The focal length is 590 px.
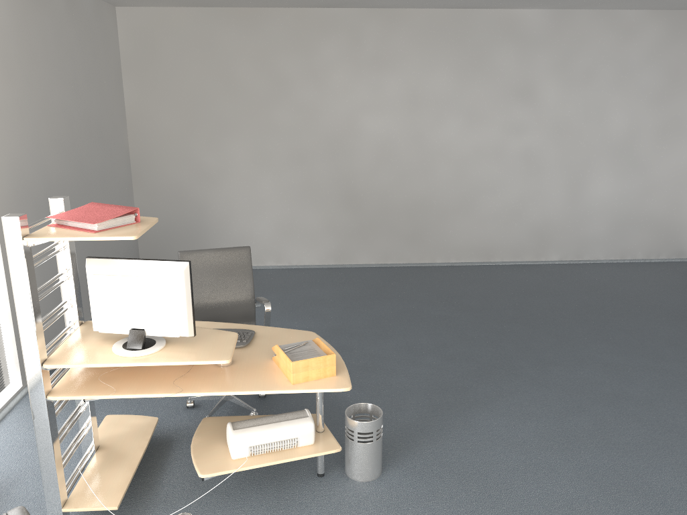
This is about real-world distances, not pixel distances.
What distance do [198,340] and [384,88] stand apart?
15.6ft

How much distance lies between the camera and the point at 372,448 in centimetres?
323

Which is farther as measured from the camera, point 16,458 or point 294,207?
point 294,207

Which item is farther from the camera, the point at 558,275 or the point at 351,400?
the point at 558,275

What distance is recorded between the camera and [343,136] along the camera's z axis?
274 inches

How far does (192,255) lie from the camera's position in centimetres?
399

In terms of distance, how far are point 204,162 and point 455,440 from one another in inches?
181

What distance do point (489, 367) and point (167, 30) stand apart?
195 inches

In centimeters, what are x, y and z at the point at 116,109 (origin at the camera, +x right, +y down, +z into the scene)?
(-246, -160, 644)

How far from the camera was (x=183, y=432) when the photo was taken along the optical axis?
3.76 metres

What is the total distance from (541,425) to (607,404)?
604mm

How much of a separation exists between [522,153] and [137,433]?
17.9ft

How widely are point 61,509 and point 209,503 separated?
704 mm

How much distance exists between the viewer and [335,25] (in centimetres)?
665

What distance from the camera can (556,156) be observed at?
23.6 ft

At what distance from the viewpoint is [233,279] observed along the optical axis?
4045 mm

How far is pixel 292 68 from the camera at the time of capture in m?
6.74

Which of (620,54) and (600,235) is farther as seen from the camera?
(600,235)

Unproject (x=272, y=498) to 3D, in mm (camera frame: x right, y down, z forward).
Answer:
(-373, 1271, 3136)

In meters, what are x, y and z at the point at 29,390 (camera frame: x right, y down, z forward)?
(-1.42, 0.60, 2.69)

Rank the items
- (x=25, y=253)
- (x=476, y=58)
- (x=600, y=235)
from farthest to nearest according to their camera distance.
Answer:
1. (x=600, y=235)
2. (x=476, y=58)
3. (x=25, y=253)

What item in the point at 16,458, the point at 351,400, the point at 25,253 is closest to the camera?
the point at 25,253

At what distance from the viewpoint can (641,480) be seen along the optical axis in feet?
10.7
